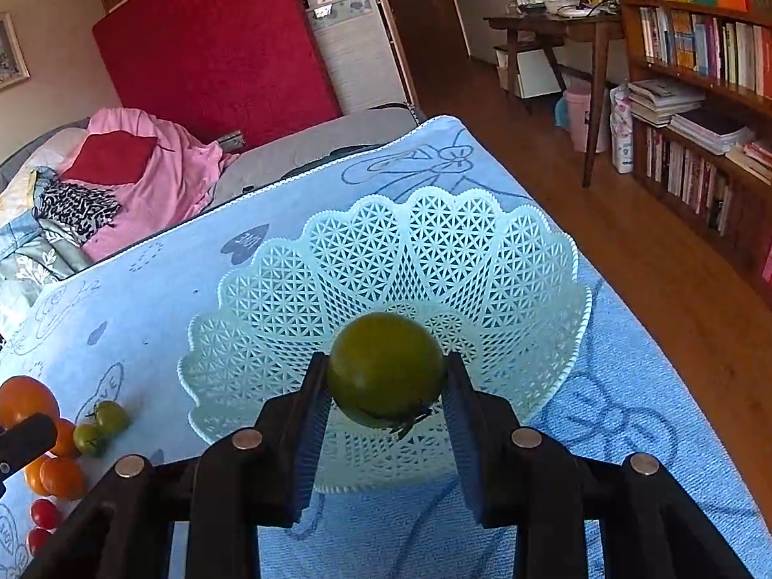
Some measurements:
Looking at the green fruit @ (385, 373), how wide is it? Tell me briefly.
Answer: Around 3.3 centimetres, I'd say.
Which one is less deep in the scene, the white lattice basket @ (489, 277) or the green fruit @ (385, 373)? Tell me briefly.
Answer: Looks like the green fruit.
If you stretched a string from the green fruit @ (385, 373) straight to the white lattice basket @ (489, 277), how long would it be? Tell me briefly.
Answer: They're about 15.6 centimetres apart.
